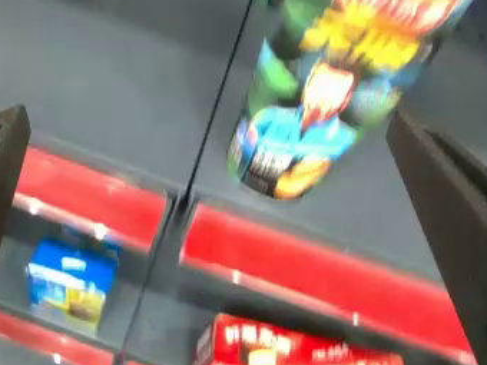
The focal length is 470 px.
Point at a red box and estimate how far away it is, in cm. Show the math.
Pixel: (252, 352)
Opposite edges: (197, 348), (379, 351)
Size in pixels = sqrt((379 - 197)^2 + (351 - 348)^2) = 182 px
Real size ≈ 21.8 cm
Distance = focal length * real size / size in pixels = 470 * 21.8 / 182 = 56.3 cm
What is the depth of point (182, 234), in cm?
30.7
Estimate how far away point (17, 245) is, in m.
0.67
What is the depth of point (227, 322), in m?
0.55
